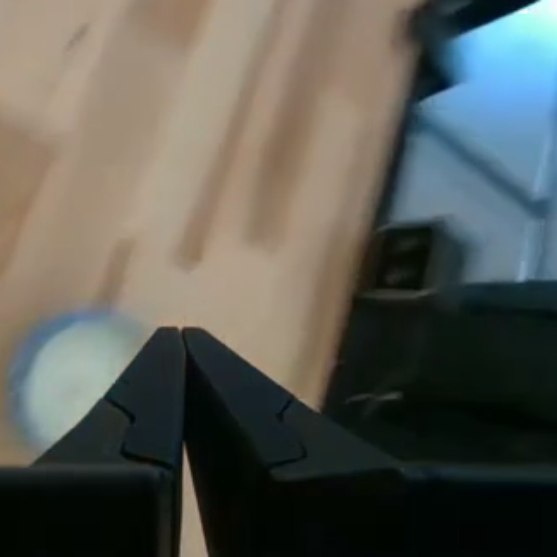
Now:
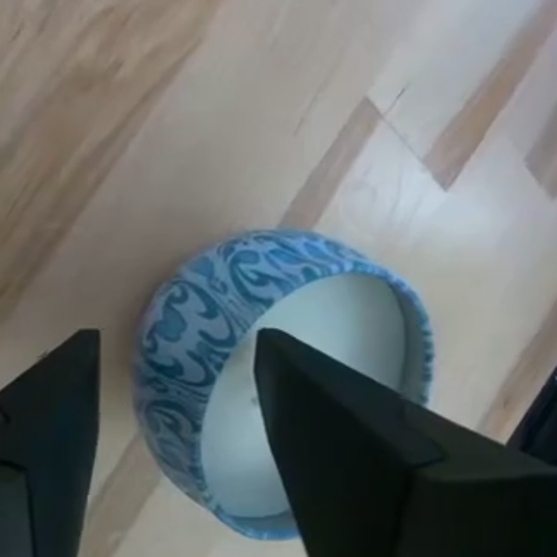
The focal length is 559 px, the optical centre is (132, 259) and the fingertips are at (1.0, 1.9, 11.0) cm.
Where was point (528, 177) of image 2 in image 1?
[250, 247]
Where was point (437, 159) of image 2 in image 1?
[180, 257]
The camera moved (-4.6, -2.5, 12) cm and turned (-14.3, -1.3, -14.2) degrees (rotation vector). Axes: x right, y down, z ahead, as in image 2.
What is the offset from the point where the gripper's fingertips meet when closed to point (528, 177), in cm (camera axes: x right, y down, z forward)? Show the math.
Same point in image 1: (250, 247)
Lens distortion: small
Corrected for the turn = (250, 247) rotated by (14.3, 1.3, 14.2) degrees = (284, 137)
Shift in x = 284 - 528 = -244 px
Pixels from centre = 284 - 132 = 152 px
Depth = (focal length × move right - pixels from centre × move ahead) / shift = (559 × (-4.6) - 152 × 12) / (-244) = (-2571.4 - 1824) / (-244) = -4395.4 / (-244) = 18.0 cm
Right of the camera ≈ 12.9 cm
Down from the camera ≈ -2.7 cm
Offset = (right, down, depth) - fingertips = (12.9, -2.7, 18.0) - (1.0, 1.9, 11.0) = (11.9, -4.6, 7.0) cm
Between the fingers? no
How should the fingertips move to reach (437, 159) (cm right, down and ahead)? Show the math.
Same point in image 1: (180, 257)
Lens distortion: small
Corrected for the turn = (180, 257) rotated by (14.3, 1.3, 14.2) degrees = (211, 130)
Shift in x = 211 - 437 = -226 px
Pixels from centre = 211 - 132 = 79 px
Depth = (focal length × move right - pixels from centre × move ahead) / shift = (559 × (-4.6) - 79 × 12) / (-226) = (-2571.4 - 948) / (-226) = -3519.4 / (-226) = 15.6 cm
Right of the camera = (x - centre x) × depth / focal length = (437 - 132) × 15.6 / 559 = 8.5 cm
Down from the camera = (y - centre y) × depth / focal length = (159 - 259) × 15.6 / 559 = -2.8 cm
Offset = (right, down, depth) - fingertips = (8.5, -2.8, 15.6) - (1.0, 1.9, 11.0) = (7.5, -4.7, 4.6) cm
Between the fingers? no
